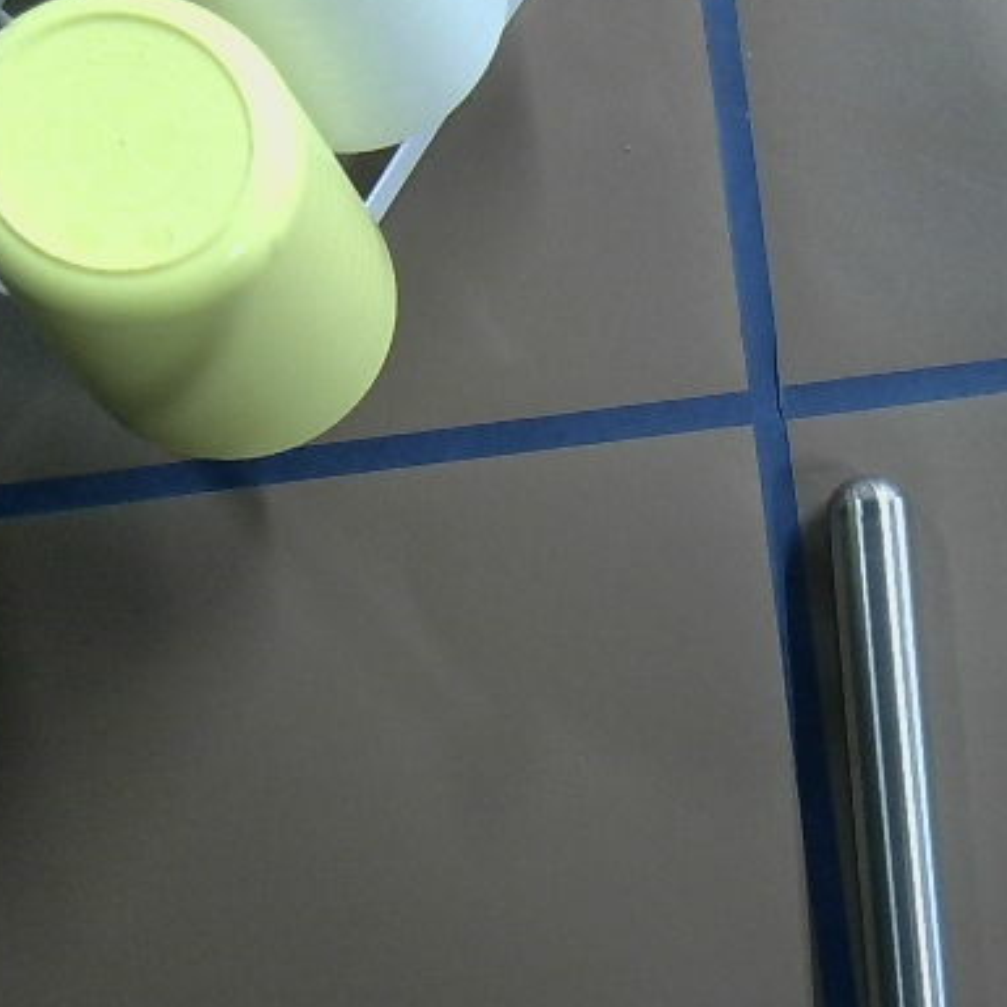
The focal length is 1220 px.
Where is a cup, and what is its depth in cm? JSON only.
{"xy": [145, 184], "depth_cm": 19.8}
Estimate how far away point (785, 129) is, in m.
0.351
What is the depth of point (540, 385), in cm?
35.3
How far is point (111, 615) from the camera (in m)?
0.355
